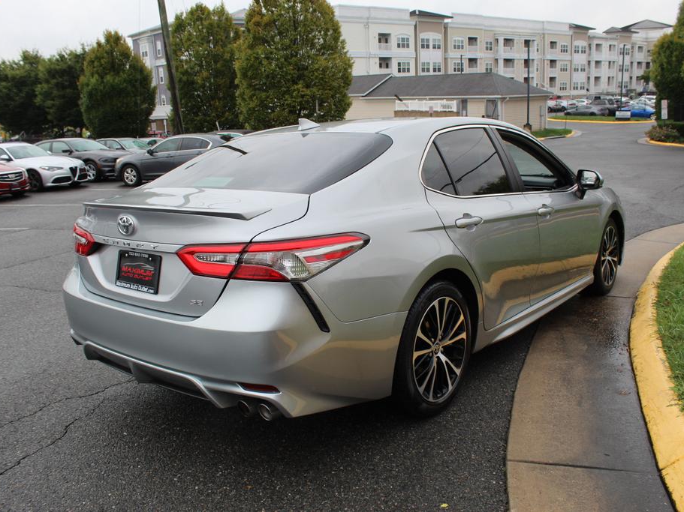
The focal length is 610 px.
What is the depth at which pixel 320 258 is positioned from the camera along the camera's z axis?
8.91ft

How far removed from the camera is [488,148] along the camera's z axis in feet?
13.7

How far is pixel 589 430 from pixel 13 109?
54.3m

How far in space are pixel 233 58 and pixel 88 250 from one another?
30.0 metres

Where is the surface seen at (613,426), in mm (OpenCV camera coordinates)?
(1503, 945, 3356)

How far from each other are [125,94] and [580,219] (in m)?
32.8

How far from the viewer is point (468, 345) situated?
3.65m

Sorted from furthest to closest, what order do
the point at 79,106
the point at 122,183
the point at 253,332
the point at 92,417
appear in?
the point at 79,106 → the point at 122,183 → the point at 92,417 → the point at 253,332

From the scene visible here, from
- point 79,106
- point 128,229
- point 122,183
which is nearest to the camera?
point 128,229

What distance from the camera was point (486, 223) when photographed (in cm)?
367

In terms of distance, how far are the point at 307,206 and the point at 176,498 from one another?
58.5 inches

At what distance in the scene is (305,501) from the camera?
2774 millimetres

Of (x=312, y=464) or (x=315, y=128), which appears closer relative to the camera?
(x=312, y=464)

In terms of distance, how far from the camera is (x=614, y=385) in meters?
3.87

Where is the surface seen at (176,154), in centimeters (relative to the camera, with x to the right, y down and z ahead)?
(-505, -313, 1871)

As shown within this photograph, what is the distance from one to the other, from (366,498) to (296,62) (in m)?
21.7

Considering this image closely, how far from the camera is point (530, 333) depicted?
4895 mm

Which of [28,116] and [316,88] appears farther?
[28,116]

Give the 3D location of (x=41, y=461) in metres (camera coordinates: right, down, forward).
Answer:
(-1.56, 1.07, 3.18)

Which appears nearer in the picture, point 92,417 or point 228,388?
point 228,388

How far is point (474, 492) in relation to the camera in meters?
2.79

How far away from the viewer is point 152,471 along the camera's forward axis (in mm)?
3060

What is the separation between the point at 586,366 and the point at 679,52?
100 ft
